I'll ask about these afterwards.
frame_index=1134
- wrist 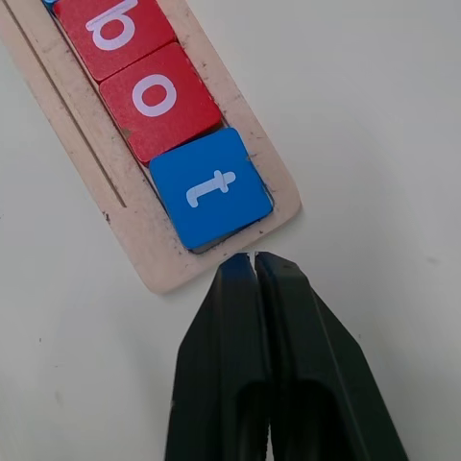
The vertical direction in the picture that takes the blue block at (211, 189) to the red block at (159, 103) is up.
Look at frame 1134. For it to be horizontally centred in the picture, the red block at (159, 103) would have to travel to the right.
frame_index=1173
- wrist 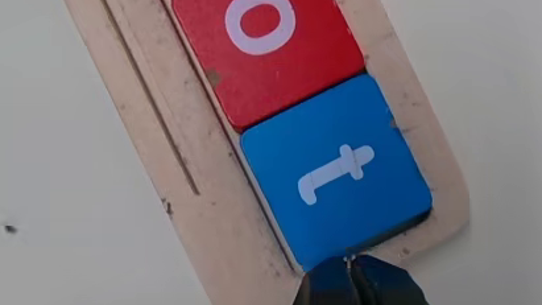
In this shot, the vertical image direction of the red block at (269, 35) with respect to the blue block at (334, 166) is up.
